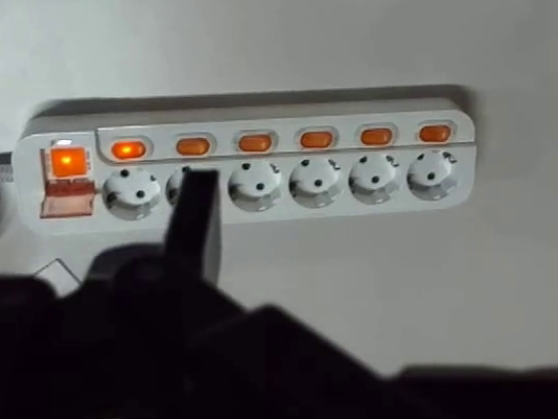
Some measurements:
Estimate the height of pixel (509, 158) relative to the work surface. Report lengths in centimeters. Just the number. 0.0
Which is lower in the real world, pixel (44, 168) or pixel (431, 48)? pixel (431, 48)
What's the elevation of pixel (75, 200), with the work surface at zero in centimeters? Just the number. 4.4
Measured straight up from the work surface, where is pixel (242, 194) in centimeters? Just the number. 2.8
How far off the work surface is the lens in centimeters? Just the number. 51.7
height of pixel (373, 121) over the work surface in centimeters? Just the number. 4.0
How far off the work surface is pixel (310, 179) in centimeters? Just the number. 2.8
